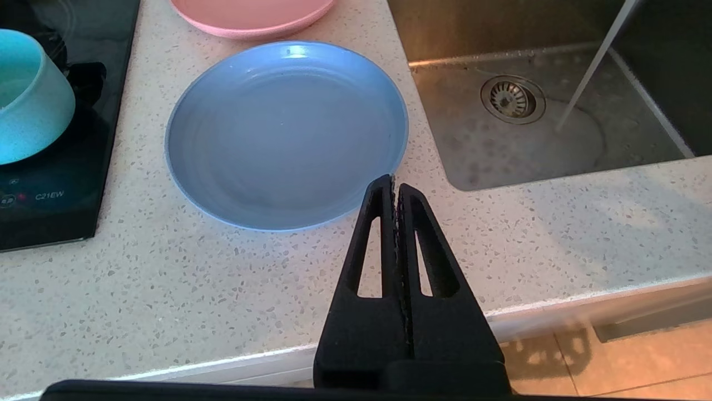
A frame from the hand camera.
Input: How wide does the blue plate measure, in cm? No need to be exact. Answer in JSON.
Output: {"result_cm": 19}
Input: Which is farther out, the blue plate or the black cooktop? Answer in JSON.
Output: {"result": "black cooktop"}
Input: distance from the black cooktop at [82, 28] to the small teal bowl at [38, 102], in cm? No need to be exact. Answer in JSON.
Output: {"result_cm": 15}
